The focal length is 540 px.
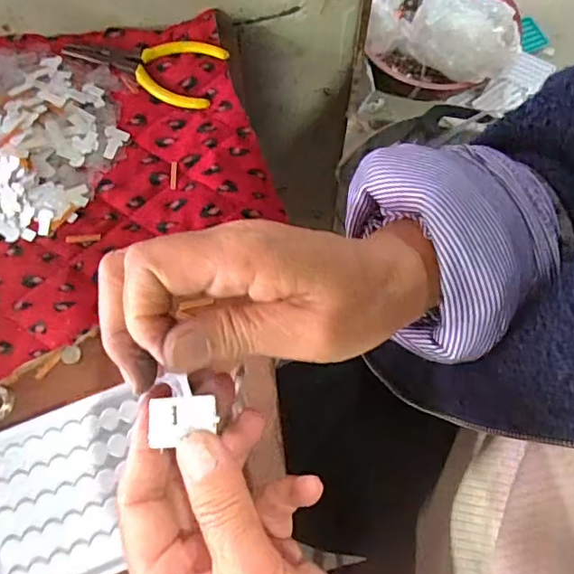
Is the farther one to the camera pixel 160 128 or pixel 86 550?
pixel 160 128

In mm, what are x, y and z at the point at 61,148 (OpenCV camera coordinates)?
(-157, -96, 372)

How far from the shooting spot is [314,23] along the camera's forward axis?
0.444 meters

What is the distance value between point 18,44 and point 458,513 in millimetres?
468

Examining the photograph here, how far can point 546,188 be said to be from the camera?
270mm

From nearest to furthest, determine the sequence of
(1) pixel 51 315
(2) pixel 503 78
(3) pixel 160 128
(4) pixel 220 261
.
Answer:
(4) pixel 220 261
(1) pixel 51 315
(3) pixel 160 128
(2) pixel 503 78

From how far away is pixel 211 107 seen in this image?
1.279 ft

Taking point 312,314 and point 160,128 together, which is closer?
point 312,314

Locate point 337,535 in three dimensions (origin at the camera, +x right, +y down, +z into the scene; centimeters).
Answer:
(5.0, 24.4, 53.4)

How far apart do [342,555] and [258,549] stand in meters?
0.375

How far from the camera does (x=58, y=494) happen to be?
0.992 feet

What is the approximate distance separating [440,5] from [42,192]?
1.106 meters

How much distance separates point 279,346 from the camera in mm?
214

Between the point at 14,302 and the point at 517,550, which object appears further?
the point at 14,302

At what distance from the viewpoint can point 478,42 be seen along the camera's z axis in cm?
116.0

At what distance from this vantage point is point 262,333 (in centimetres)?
21.1

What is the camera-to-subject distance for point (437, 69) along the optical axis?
1258 millimetres

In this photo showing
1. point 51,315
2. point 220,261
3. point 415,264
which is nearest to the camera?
point 220,261

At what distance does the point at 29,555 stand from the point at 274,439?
0.479ft

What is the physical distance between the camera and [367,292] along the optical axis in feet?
0.728

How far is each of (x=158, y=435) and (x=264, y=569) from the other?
6.4cm

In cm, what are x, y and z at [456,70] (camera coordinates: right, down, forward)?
(38.1, -48.4, 121.6)

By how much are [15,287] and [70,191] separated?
7.4 cm
